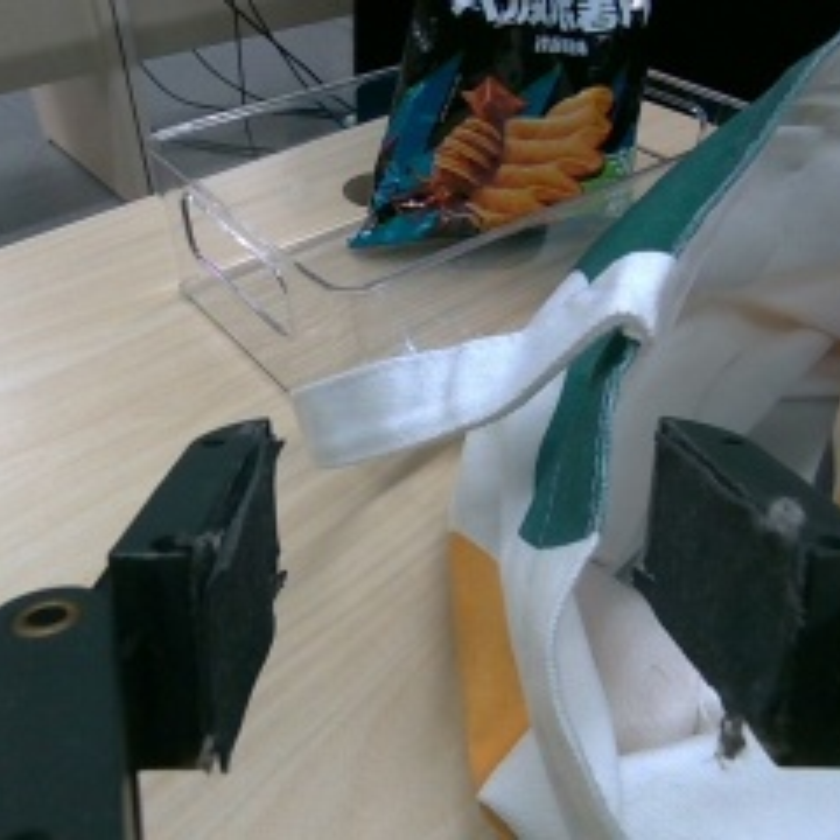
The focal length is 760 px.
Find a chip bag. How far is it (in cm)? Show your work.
Location: (512, 124)
Edges: (390, 124), (635, 124)
Span in the image = 635 - 390 = 245 px
Real span ≈ 11.8 cm
Depth = focal length · real span / span in the image = 760 · 11.8 / 245 = 36.6 cm
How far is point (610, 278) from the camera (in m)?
0.15
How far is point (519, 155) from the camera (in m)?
0.36
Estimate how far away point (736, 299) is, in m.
0.31
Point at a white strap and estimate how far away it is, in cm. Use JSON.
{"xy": [400, 404], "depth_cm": 20.1}
